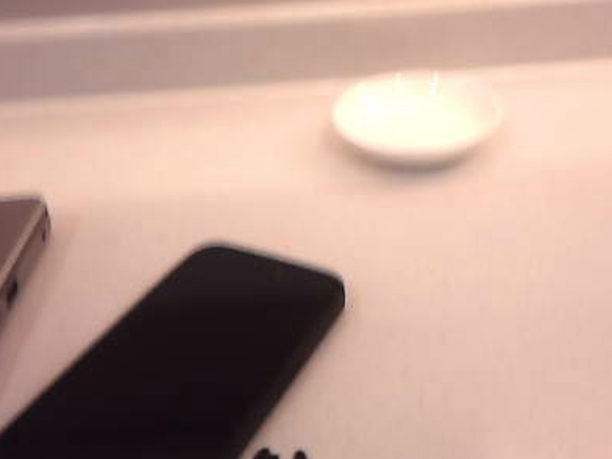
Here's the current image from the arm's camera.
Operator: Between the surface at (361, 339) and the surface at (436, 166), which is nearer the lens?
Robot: the surface at (361, 339)
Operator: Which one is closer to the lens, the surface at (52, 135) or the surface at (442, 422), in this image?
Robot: the surface at (442, 422)
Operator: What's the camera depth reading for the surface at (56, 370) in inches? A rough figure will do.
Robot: approximately 12 in
